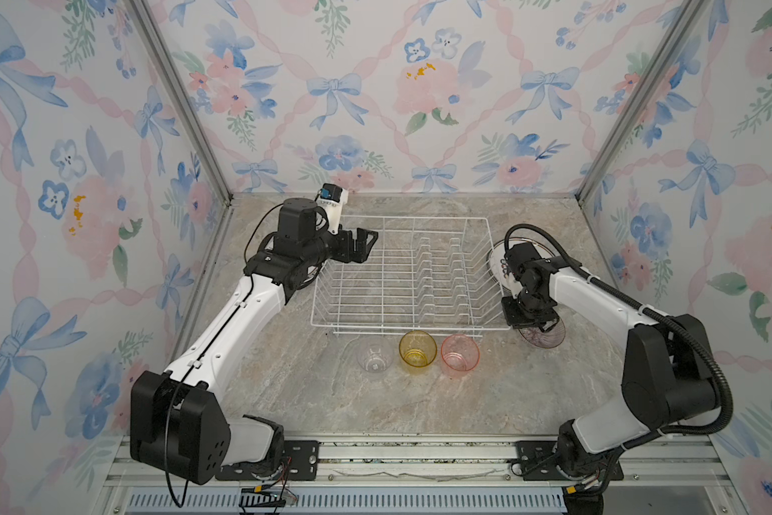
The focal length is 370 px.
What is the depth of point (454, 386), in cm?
85.2
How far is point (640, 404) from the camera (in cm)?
47.6
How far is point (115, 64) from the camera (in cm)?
75.9
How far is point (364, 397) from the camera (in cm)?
83.8
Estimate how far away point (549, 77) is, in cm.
96.0
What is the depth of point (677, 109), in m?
0.876
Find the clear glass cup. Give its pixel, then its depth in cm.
(344, 304), 97.1 cm
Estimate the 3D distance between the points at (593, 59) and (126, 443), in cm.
138.1
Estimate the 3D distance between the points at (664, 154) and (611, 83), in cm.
22.5
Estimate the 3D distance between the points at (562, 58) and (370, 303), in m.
0.781
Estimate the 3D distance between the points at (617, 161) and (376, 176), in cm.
72.5
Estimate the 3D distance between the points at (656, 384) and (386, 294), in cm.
63.6
